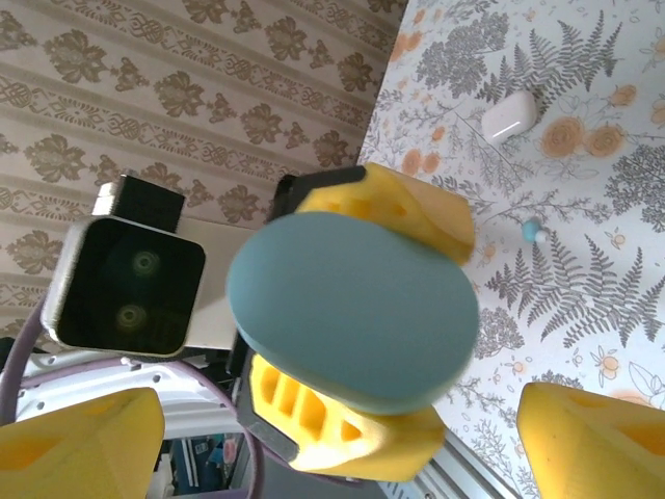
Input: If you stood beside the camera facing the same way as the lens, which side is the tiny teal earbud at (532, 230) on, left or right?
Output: right
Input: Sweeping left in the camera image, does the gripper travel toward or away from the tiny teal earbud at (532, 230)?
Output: away from
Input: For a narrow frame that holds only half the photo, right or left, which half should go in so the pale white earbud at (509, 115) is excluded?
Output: left
